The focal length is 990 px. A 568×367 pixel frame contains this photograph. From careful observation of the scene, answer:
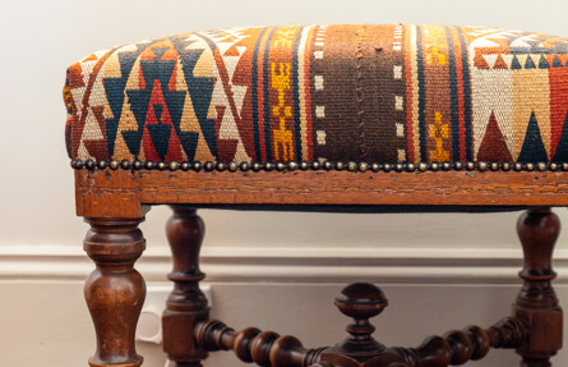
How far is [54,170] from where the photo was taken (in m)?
1.51

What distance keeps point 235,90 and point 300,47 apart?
0.07 m

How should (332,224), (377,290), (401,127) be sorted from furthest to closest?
(332,224), (377,290), (401,127)

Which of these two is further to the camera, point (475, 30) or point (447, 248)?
point (447, 248)

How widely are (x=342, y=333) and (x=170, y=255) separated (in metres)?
0.28

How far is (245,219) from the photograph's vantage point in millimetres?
1465

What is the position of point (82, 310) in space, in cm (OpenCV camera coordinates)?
(-30, 19, 150)

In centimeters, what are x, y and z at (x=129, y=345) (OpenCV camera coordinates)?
(-14, 15, 93)

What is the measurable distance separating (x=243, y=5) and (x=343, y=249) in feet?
1.24

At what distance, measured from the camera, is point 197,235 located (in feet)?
4.41

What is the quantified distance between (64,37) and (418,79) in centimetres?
78

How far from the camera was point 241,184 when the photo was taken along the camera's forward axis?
35.1 inches

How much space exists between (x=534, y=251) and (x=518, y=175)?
0.45 m

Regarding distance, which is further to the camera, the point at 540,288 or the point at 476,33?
the point at 540,288

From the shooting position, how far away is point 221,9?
1457 mm

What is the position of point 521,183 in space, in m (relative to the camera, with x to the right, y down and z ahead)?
(0.21, 0.00, 0.86)

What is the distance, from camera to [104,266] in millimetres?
923

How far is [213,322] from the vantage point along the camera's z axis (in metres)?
1.34

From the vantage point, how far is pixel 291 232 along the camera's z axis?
1464 mm

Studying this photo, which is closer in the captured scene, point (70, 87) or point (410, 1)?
point (70, 87)

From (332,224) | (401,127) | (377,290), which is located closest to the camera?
(401,127)

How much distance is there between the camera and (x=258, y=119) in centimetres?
88

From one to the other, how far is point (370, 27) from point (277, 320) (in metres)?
0.66
